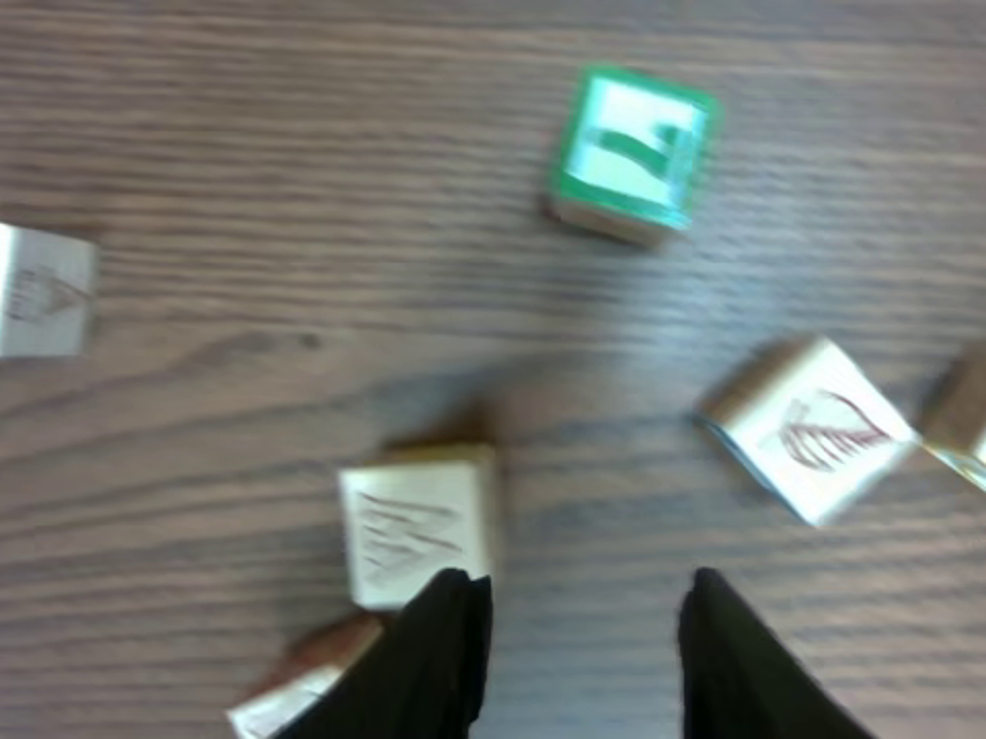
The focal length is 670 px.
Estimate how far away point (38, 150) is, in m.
0.18
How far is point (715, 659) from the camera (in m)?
0.07
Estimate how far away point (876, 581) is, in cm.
17.3
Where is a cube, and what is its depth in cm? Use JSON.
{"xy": [627, 167], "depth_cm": 14.2}
